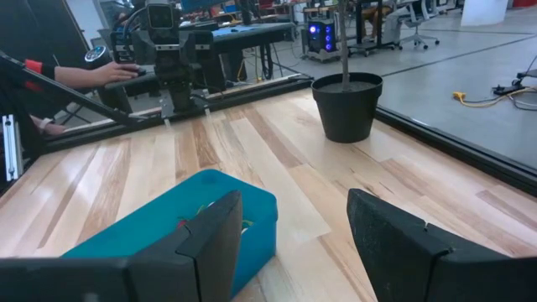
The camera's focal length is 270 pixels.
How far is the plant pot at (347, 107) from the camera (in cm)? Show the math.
Real size: about 9.7 cm
Edges: (318, 108), (375, 108)
Apparent size = 375 - 318 = 57 px
Depth = focal length * real size / apparent size = 270 * 9.7 / 57 = 45.9 cm
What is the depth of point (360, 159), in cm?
43.7
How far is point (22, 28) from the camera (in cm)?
292.4
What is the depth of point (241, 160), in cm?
49.1
